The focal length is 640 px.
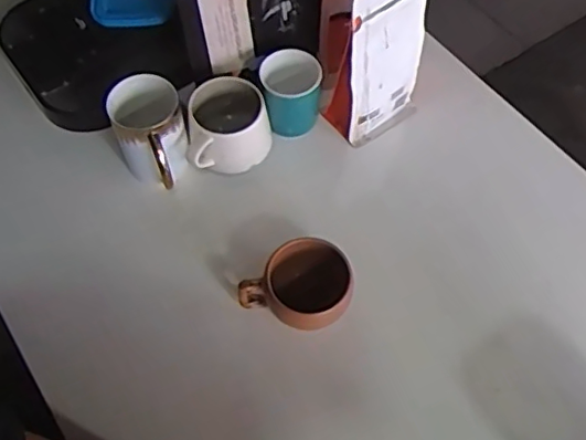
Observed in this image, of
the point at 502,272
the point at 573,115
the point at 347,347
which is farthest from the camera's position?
the point at 573,115

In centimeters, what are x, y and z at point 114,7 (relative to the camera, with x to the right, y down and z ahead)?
(-20.2, -24.0, 71.6)

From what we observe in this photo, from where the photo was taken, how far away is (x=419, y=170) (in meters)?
0.682

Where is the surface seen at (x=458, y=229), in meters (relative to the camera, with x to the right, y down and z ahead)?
(0.171, 0.010, 0.661)

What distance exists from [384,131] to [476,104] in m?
0.100

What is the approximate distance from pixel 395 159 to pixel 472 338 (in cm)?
21.2

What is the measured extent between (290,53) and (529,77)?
1272 millimetres

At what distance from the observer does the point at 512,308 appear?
0.600 meters

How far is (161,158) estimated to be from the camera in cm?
62.4

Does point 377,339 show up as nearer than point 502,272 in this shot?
Yes

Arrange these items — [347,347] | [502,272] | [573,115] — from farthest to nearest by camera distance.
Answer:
[573,115], [502,272], [347,347]

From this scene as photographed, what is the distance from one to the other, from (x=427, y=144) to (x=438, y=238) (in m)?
0.106

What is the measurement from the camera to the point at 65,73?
0.684m

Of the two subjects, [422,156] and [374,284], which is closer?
[374,284]

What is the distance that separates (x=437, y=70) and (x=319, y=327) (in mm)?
320

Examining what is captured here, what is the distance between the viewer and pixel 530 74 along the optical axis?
1.741 meters

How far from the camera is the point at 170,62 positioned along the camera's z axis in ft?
2.213

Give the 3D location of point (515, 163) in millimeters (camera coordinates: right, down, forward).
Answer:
(228, -58, 652)

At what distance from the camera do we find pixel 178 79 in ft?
2.270

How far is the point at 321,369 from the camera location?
573mm

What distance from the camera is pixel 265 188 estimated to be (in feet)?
2.201

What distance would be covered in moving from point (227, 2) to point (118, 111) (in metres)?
0.155
